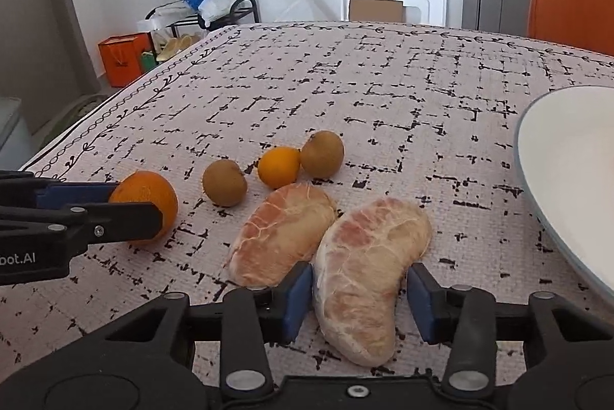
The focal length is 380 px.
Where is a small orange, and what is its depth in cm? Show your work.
Position in the image: (277, 168)
Edges: (257, 168), (299, 168)
Span in the image = 299 - 257 = 42 px
Physical span ≈ 2.5 cm
Depth = focal length * physical span / span in the image = 380 * 2.5 / 42 = 22.6 cm
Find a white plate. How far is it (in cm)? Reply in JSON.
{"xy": [606, 216], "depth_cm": 18.3}
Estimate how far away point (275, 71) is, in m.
0.350
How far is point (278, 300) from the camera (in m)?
0.098
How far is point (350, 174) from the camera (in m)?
0.230
